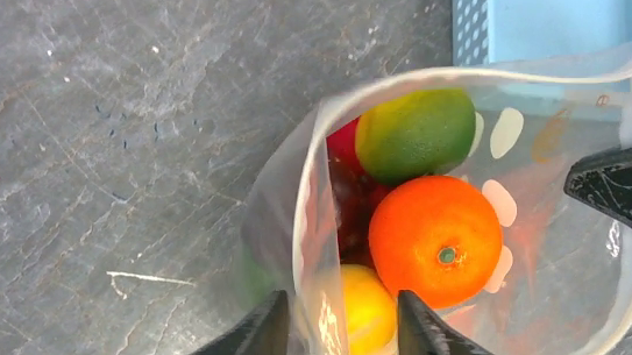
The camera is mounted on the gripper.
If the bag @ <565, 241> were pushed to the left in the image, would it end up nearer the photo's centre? Yes.
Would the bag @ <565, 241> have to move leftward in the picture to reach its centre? Yes.
